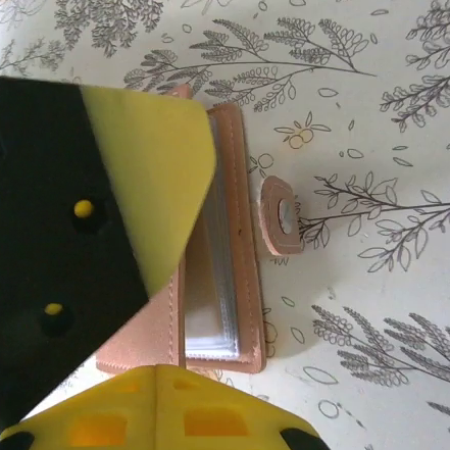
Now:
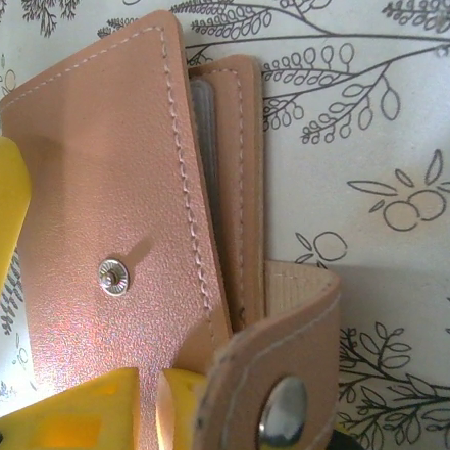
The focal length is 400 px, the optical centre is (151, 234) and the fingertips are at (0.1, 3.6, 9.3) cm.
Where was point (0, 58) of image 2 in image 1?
[70, 69]
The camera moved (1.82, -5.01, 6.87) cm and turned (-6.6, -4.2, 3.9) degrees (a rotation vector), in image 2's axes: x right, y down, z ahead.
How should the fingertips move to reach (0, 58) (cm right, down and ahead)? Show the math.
Same point in image 1: (70, 69)
Lens distortion: small
Without the rotation = (70, 69) rotated by (6.6, 4.2, -3.9) degrees = (83, 20)
Disparity in x = 83 - 0 = 83 px
Pixels from centre = 83 - 151 = -68 px
Depth = (focal length * move right - pixels from centre * move ahead) / disparity = (400 * 1.82 - (-68) * 6.87) / 83 = (728 - (-467.16)) / 83 = 1195.16 / 83 = 14.4 cm
Right of the camera = (x - centre x) * depth / focal length = (0 - 151) * 14.4 / 400 = -5.4 cm
Down from the camera = (y - centre y) * depth / focal length = (58 - 234) * 14.4 / 400 = -6.3 cm
From the fingertips = (right, down, depth) - fingertips = (-5.4, -6.3, 14.4) - (0.1, 3.6, 9.3) = (-5.5, -9.9, 5.1) cm
Between the fingers? no
